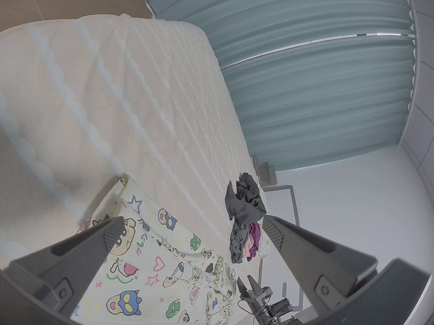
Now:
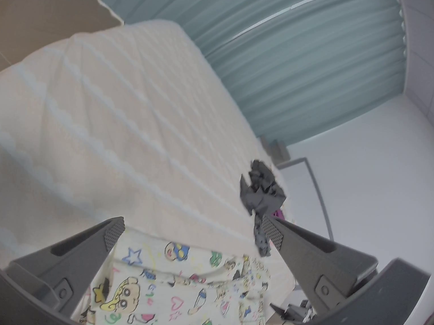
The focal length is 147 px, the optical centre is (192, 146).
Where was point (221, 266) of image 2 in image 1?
[198, 252]
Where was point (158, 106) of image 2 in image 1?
[176, 96]
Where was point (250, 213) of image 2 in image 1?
[230, 218]
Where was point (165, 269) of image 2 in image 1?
[156, 229]
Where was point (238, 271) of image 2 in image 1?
[211, 264]
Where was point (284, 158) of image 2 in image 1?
[271, 182]
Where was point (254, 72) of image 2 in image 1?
[262, 94]
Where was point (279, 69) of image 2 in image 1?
[285, 97]
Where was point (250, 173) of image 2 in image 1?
[238, 183]
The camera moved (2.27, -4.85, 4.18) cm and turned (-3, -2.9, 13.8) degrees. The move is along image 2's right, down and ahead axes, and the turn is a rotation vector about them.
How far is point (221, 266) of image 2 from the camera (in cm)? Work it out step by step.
In image 1: (198, 252)
Lens distortion: too large to triangulate
Depth by eye ~ 27.2 cm
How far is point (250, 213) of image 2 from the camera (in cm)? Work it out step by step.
In image 1: (230, 218)
Lens distortion: too large to triangulate
Depth by eye ~ 54.0 cm
